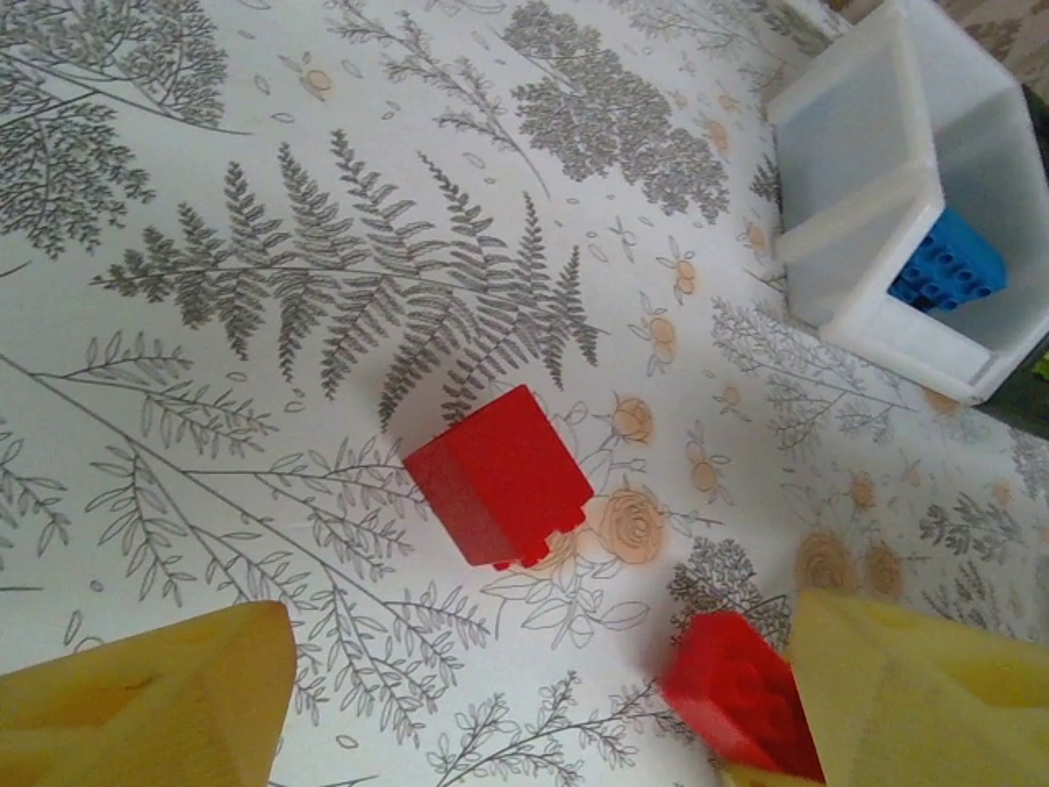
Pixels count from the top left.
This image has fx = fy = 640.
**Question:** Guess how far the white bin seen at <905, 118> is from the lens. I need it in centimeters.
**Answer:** 26.9 centimeters

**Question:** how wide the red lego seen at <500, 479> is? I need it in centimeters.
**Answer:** 4.3 centimeters

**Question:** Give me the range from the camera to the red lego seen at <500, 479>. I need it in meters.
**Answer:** 0.170 meters

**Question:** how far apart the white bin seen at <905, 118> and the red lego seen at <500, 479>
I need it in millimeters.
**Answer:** 240 millimeters

